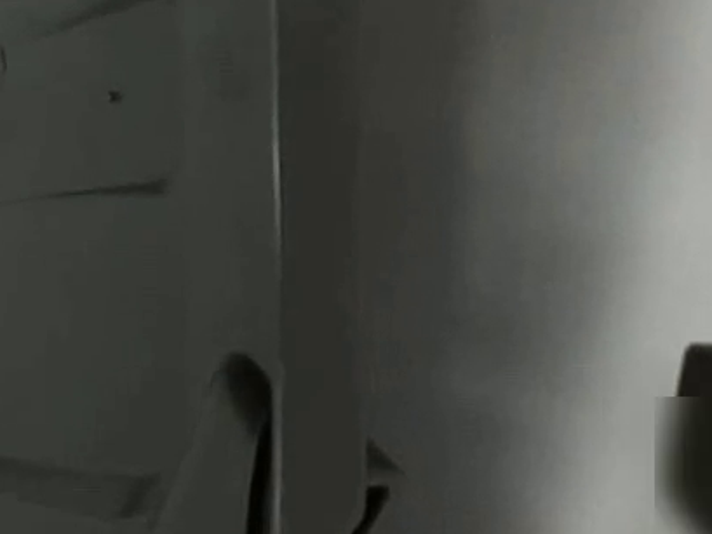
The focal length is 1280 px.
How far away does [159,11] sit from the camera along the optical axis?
1.086 feet

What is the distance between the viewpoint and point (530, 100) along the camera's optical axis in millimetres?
372

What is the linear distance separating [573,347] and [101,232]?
5.07 inches

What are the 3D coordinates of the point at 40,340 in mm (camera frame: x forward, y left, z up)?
(381, 96, -23)

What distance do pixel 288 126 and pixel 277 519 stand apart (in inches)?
2.81

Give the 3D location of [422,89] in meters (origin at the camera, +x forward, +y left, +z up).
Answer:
(0.394, -0.018, 0.053)

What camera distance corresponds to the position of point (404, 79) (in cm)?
39.9

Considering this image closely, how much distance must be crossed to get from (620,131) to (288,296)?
6.08 inches

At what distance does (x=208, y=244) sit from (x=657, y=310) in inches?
4.54

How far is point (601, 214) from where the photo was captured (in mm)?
353

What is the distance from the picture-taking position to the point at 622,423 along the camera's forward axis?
0.335m

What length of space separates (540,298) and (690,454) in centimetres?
18.9

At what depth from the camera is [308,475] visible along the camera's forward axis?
0.765 feet

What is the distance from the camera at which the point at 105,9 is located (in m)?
0.353

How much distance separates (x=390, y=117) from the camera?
0.398 meters

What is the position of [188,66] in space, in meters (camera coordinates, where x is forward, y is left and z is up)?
(0.306, 0.040, 0.048)

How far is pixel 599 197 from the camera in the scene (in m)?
0.354
